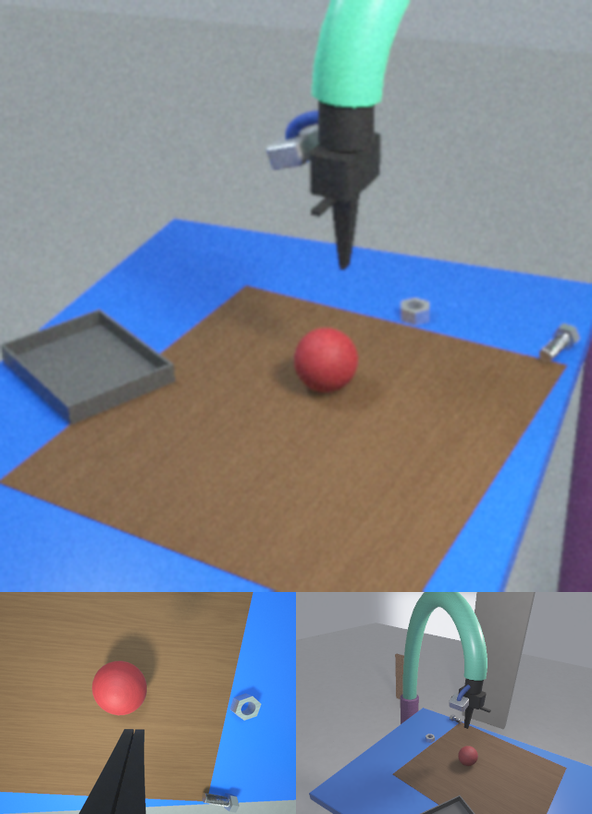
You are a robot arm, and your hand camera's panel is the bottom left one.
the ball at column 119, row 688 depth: 6.7 inches
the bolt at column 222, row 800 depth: 10.9 inches
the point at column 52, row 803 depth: 11.8 inches
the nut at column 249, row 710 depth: 9.5 inches
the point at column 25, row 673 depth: 9.0 inches
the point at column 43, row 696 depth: 9.4 inches
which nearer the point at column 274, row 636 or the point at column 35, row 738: the point at column 274, row 636
